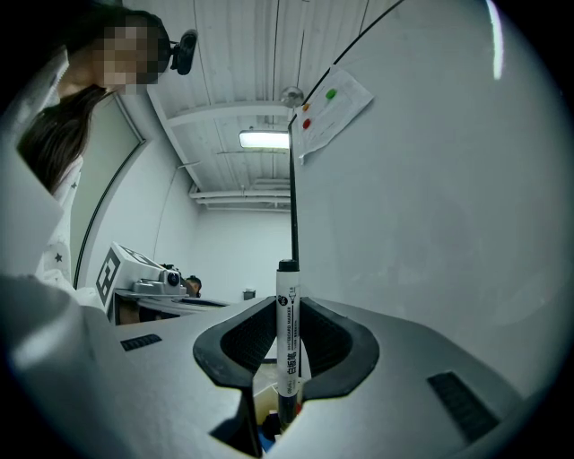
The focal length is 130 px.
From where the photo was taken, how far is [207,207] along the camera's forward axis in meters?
2.288

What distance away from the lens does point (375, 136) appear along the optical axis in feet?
0.449

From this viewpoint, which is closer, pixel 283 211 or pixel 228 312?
pixel 228 312

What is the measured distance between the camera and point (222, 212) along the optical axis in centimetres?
233.1

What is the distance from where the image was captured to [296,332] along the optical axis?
8.7cm

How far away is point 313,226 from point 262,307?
164mm

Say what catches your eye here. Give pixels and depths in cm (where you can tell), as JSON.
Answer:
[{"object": "white marker", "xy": [287, 332], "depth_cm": 8.6}, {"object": "paper sheet", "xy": [329, 100]}]

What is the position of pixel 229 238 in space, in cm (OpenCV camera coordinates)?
(-98.5, 14.3, 216.5)

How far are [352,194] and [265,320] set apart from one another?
166 millimetres

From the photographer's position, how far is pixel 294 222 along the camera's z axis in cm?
28.2

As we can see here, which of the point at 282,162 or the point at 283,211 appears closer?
the point at 282,162

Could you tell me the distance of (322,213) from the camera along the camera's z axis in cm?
21.1

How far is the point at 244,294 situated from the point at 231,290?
0.219m

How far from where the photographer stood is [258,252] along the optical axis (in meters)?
2.117

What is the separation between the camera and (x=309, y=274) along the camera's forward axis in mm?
208

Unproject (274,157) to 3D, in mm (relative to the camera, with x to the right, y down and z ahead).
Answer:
(-193, -1064, 1855)

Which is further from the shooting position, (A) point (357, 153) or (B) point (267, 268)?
(B) point (267, 268)

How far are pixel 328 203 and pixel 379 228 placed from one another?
0.092 m
